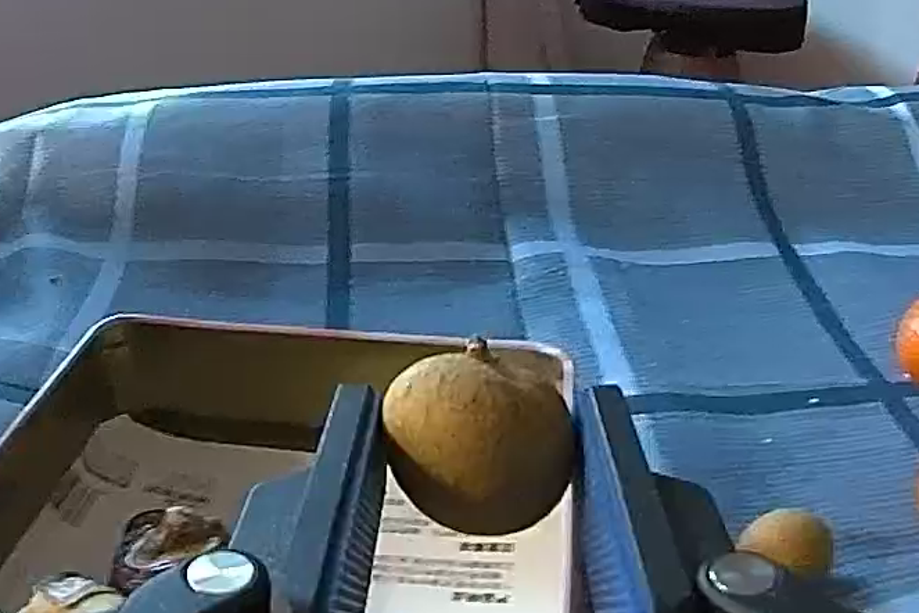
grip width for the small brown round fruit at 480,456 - 2.5 centimeters
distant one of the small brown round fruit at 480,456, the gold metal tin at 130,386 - The gold metal tin
